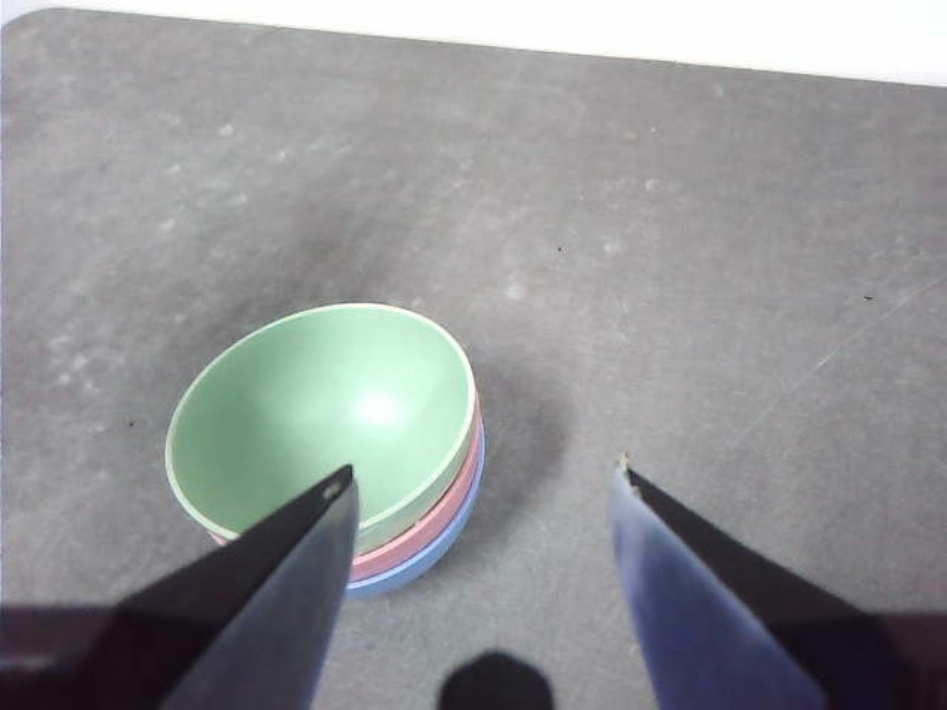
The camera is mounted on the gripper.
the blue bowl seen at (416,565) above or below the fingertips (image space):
below
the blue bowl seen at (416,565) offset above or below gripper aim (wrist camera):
down by 14.6 cm
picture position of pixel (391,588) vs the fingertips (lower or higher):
lower
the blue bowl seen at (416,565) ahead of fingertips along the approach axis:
15.5 cm
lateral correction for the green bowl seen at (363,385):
left
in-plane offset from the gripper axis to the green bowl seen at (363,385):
left by 7.4 cm / down by 9.4 cm
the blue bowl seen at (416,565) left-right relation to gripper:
left
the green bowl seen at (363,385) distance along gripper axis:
25.8 cm
